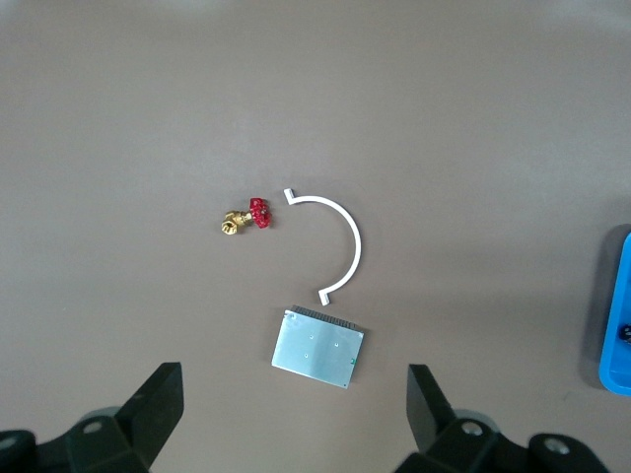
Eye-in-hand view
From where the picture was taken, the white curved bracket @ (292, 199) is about 62.5 centimetres away.
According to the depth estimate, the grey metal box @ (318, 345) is 61.3 centimetres from the camera.
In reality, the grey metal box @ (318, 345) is 12.9 centimetres wide.
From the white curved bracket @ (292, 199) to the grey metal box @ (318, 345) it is 23.9 centimetres.
